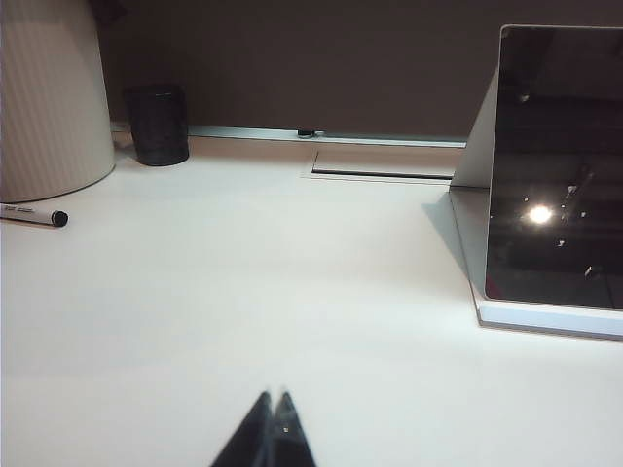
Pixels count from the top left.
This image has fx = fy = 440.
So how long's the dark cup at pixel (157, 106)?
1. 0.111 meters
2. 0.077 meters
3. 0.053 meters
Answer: 1
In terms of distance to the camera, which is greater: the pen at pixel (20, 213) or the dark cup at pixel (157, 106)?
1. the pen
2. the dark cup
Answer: 2
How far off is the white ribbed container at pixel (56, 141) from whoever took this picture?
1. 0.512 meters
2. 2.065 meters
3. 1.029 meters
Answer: 1
